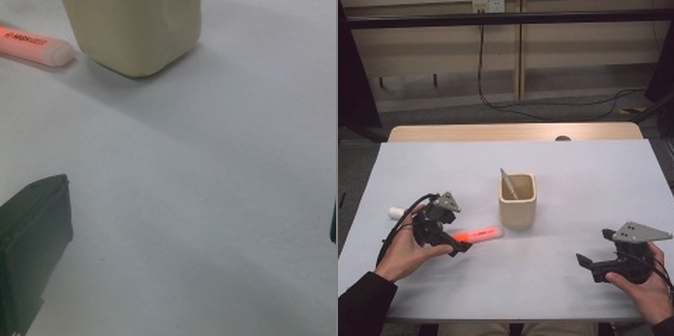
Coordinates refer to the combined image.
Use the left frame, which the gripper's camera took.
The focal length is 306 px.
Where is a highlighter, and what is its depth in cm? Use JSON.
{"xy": [17, 44], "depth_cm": 24.7}
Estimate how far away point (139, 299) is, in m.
0.129
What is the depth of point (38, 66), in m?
0.249
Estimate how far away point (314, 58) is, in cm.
23.2
